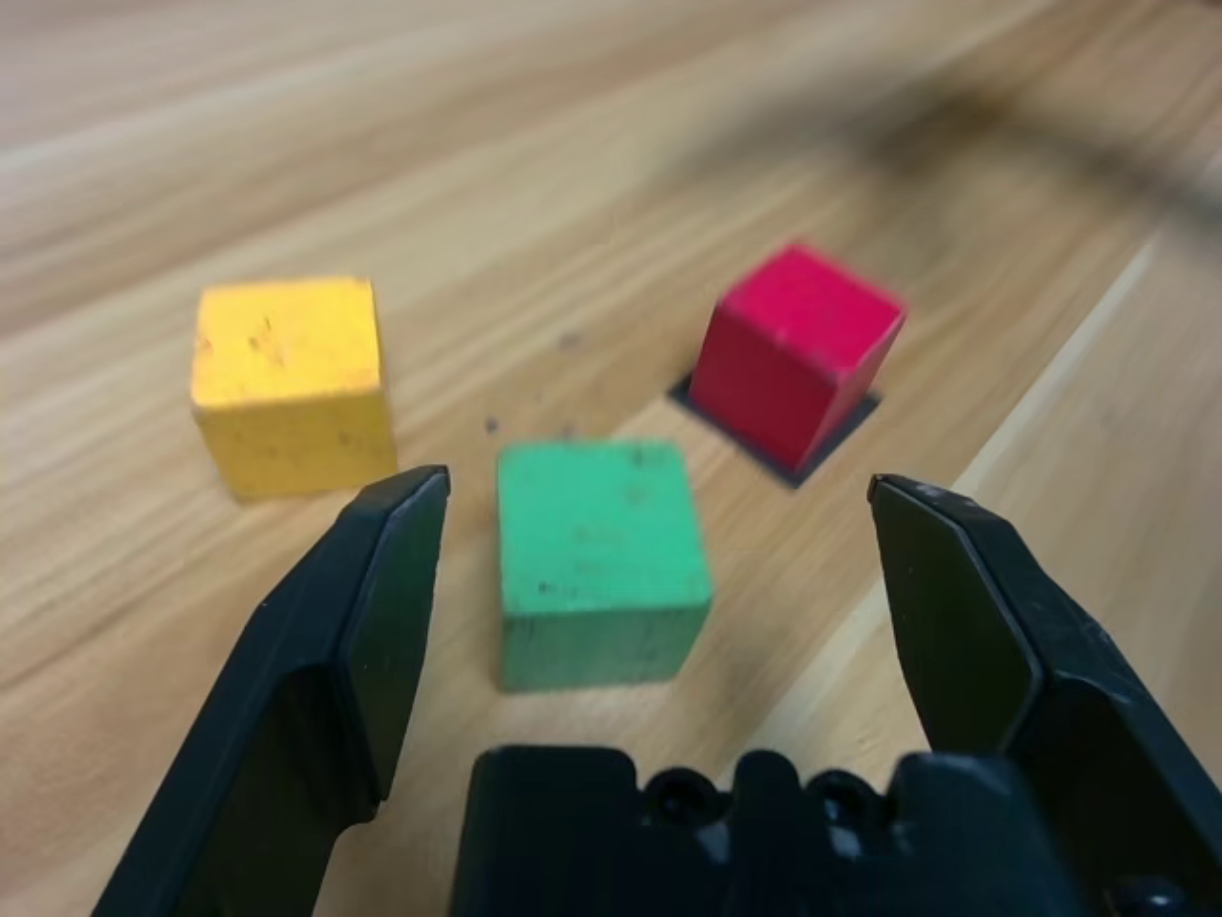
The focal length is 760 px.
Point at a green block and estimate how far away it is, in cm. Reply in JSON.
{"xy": [604, 568], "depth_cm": 14.0}
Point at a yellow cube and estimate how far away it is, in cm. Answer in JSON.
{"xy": [287, 373], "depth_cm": 16.1}
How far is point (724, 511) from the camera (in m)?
0.20
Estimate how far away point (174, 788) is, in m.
0.06
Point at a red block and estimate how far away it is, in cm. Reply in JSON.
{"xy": [799, 335], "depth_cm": 19.1}
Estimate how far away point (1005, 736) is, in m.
0.08
